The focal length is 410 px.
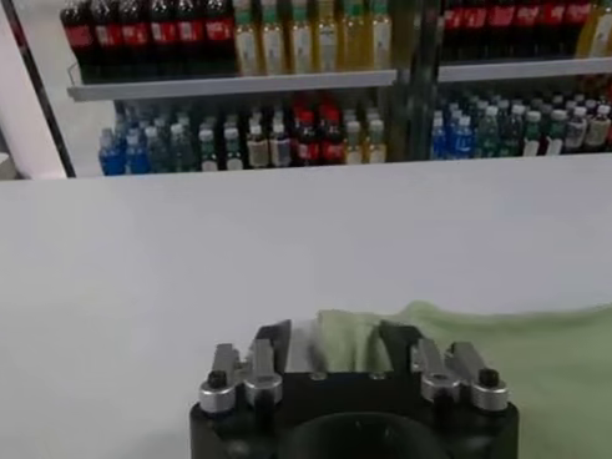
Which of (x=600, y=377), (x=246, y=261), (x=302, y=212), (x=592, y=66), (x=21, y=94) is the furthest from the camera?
(x=21, y=94)

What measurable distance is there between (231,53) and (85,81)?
405 millimetres

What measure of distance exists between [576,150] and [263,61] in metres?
1.01

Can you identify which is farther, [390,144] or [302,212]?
[390,144]

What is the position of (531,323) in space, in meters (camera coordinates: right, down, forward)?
(0.130, 0.054, 0.232)

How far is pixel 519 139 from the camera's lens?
126.7 centimetres

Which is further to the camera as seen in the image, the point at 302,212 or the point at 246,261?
the point at 302,212

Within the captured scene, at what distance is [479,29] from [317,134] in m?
0.53

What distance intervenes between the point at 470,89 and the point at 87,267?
4.597ft

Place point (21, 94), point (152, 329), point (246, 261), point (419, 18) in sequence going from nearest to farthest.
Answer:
point (152, 329) → point (246, 261) → point (419, 18) → point (21, 94)

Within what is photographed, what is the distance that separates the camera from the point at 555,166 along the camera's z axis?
0.40m

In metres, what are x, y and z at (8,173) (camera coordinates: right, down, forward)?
(-0.334, -0.062, 0.464)

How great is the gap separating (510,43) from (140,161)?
1.13 m

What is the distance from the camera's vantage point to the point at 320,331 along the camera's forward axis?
0.24 metres

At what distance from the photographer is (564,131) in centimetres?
125.0

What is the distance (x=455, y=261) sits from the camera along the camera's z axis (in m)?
0.28

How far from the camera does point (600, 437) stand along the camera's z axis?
0.17 meters

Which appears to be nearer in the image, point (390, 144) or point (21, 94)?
point (390, 144)

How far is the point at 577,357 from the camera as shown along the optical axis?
212 millimetres

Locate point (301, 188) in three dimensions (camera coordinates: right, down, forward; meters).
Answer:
(-0.004, -0.037, 0.382)

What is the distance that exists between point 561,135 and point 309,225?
1.25 m

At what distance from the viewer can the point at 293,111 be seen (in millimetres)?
1275

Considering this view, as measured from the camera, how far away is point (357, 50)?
1140 millimetres
